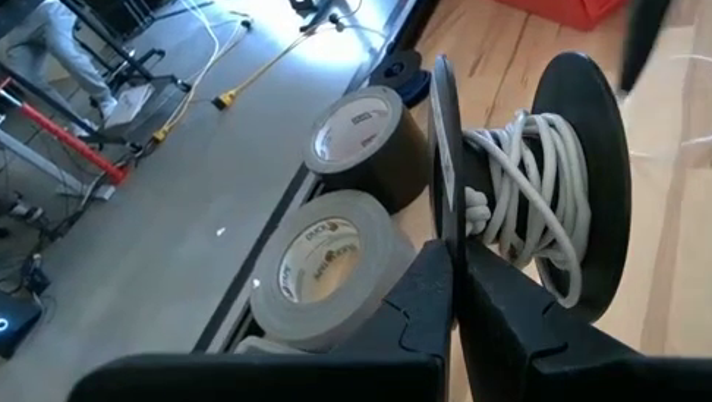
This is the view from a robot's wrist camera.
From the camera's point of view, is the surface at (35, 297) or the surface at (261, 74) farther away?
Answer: The surface at (261, 74).
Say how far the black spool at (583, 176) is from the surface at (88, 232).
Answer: 3.18 m.
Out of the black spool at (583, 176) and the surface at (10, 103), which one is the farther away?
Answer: The surface at (10, 103).
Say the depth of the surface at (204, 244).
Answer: 2.21 m.
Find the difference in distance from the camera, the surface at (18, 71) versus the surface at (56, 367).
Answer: 0.93 m.
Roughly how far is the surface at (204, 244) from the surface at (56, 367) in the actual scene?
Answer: 0.78 m.
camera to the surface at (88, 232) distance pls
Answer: 2.87 m.
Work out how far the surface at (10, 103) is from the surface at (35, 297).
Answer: 1.06 m.
